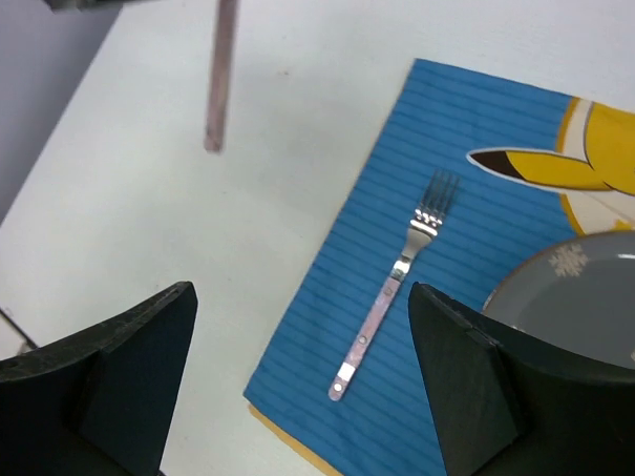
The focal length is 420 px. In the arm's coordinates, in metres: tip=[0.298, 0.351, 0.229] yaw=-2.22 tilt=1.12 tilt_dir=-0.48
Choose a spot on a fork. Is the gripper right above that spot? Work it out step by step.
Fork: at (430, 213)
Spot straight below the gripper: (390, 313)
Gap right in the image ≈ 0.039 m
Gap up in the image ≈ 0.083 m
Image right, in the arm's axes = (cos(yaw), sin(yaw)) = (cos(-2.22), sin(-2.22)) = (-0.605, -0.797)
Image up, in the arm's axes = (-sin(yaw), cos(yaw)) = (0.797, -0.605)
Move = gap right × image right + gap up × image up = 0.039 × (-0.605, -0.797) + 0.083 × (0.797, -0.605) = (0.043, -0.081) m
Target = tip + move = (0.298, 0.351) + (0.043, -0.081) = (0.341, 0.270) m
Length of the move = √(0.043² + (-0.081)²) = 0.092 m
Lined up (within 0.02 m)? 0.092 ≥ 0.02, so no
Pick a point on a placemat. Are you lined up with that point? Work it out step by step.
Placemat: at (374, 438)
Spot straight below the gripper: (390, 313)
Gap right in the image ≈ -0.018 m
Gap up in the image ≈ -0.100 m
Image right, in the arm's axes = (cos(yaw), sin(yaw)) = (cos(-2.22), sin(-2.22)) = (-0.605, -0.797)
Image up, in the arm's axes = (-sin(yaw), cos(yaw)) = (0.797, -0.605)
Move = gap right × image right + gap up × image up = -0.018 × (-0.605, -0.797) + (-0.100) × (0.797, -0.605) = (-0.069, 0.075) m
Target = tip + move = (0.298, 0.351) + (-0.069, 0.075) = (0.229, 0.426) m
Length of the move = √((-0.069)² + 0.075²) = 0.102 m
Lined up (within 0.02 m)? 0.102 ≥ 0.02, so no
